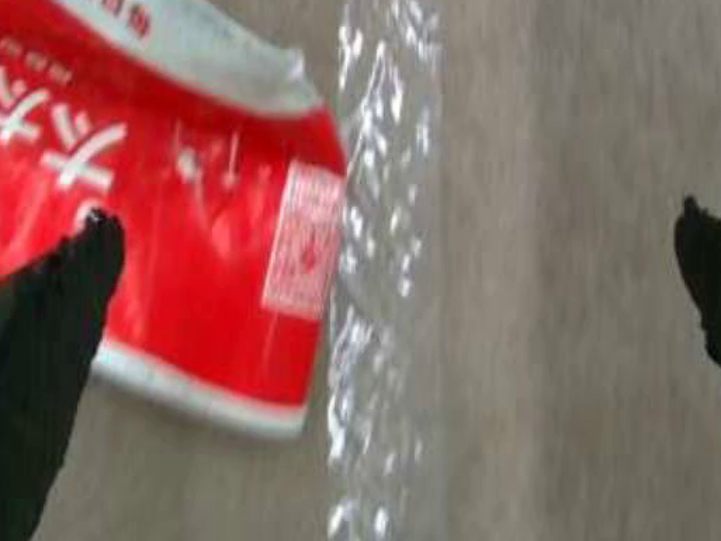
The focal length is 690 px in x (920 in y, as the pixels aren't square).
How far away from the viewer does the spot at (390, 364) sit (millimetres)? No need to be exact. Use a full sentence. The spot at (390, 364) appears at a camera distance of 271 millimeters.
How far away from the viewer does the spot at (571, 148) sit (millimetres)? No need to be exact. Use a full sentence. The spot at (571, 148) appears at a camera distance of 320 millimeters.
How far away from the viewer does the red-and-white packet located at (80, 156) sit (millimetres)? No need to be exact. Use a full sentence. The red-and-white packet located at (80, 156) appears at a camera distance of 216 millimeters.
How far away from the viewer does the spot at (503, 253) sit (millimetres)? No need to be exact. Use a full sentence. The spot at (503, 253) appears at a camera distance of 298 millimeters.
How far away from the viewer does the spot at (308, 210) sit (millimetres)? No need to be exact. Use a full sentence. The spot at (308, 210) appears at a camera distance of 233 millimeters.
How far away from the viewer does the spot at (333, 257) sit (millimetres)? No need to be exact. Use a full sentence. The spot at (333, 257) appears at a camera distance of 244 millimeters.
